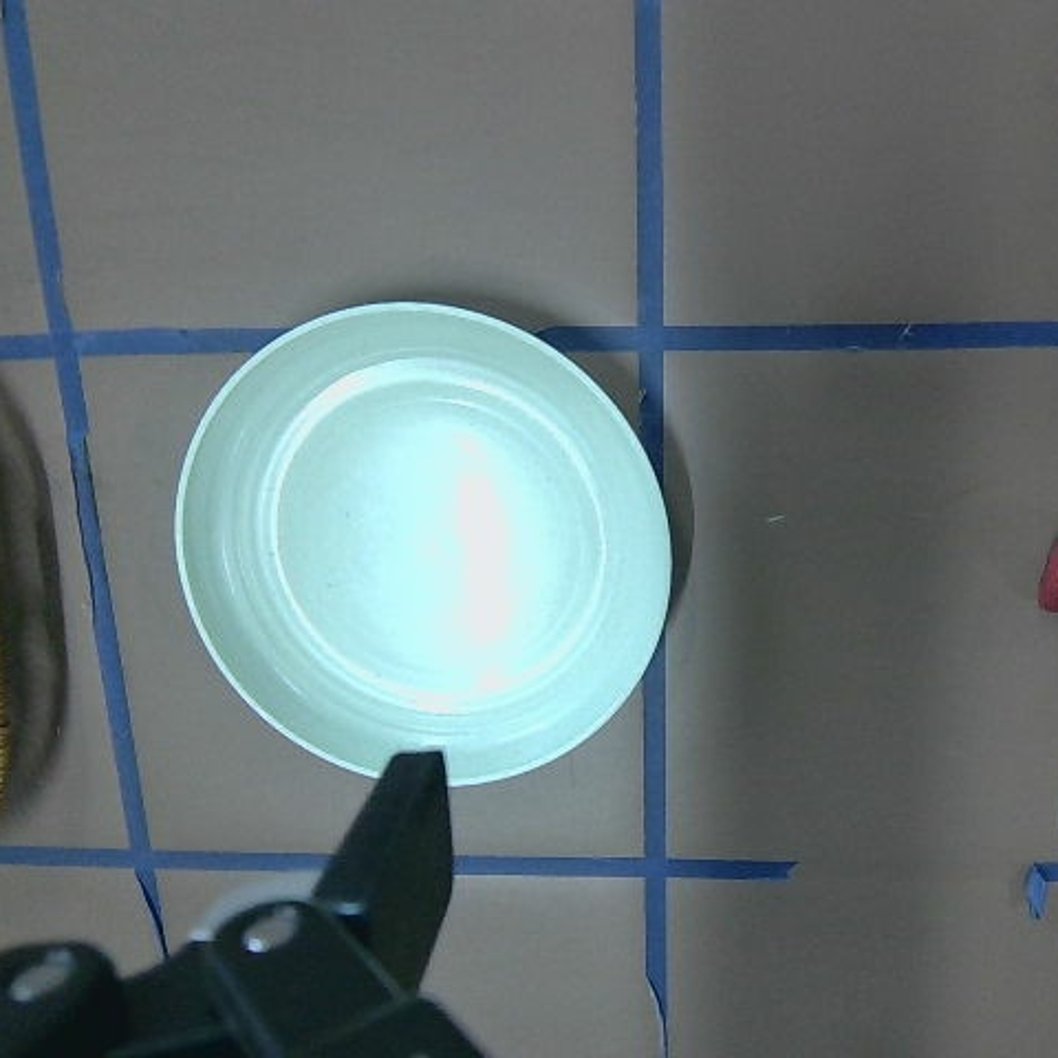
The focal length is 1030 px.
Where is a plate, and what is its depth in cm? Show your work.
Pixel: (422, 527)
Edge pixels: (177, 516), (668, 568)
Apparent size = sqrt((668 - 177)^2 + (568 - 516)^2) = 494 px
Physical size: about 19.5 cm
Depth = focal length * physical size / apparent size = 1030 * 19.5 / 494 = 40.7 cm
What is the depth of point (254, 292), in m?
0.406
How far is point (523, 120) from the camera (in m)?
0.386
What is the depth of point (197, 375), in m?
0.416
